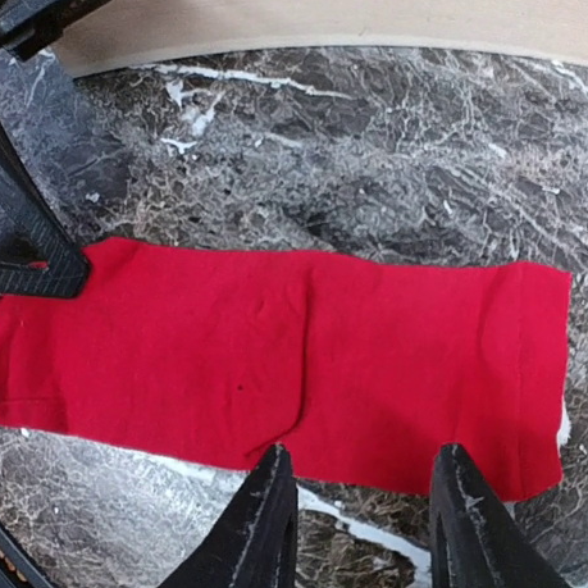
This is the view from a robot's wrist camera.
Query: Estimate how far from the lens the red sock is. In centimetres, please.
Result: 14.3cm
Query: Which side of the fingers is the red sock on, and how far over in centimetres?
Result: 5.7cm left
